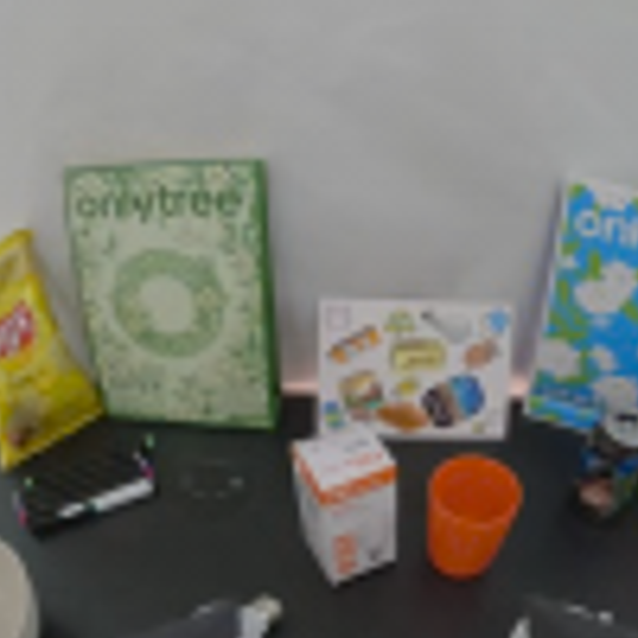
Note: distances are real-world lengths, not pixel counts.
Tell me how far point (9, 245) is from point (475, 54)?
49.9 cm

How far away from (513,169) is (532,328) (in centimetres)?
19.0

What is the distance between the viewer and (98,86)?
46.3 cm

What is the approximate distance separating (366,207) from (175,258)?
7.47 inches

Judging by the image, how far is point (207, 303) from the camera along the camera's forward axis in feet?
1.78

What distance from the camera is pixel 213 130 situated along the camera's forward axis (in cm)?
48.5

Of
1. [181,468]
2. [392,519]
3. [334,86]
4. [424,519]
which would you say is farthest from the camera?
[181,468]

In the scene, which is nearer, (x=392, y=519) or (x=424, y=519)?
(x=392, y=519)

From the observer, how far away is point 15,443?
558mm

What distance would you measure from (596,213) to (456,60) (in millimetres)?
189

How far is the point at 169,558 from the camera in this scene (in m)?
0.46

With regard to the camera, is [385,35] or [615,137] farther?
[615,137]

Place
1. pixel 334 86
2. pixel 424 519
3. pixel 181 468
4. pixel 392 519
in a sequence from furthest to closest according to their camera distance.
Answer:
pixel 181 468, pixel 424 519, pixel 334 86, pixel 392 519

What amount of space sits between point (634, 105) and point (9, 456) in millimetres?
750

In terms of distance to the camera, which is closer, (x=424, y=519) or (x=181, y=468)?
(x=424, y=519)

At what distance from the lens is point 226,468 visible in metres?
0.56

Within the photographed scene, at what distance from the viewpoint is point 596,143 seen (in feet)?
1.52

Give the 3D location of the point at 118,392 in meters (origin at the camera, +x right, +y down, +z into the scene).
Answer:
(-0.231, 0.082, 0.606)

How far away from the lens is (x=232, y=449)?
58.7 centimetres

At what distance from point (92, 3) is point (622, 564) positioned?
27.95 inches

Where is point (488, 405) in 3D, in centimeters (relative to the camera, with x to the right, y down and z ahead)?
(18.2, 9.4, 58.1)

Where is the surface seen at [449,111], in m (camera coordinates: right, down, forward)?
(0.113, -0.185, 0.462)

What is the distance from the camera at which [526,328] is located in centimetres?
58.6
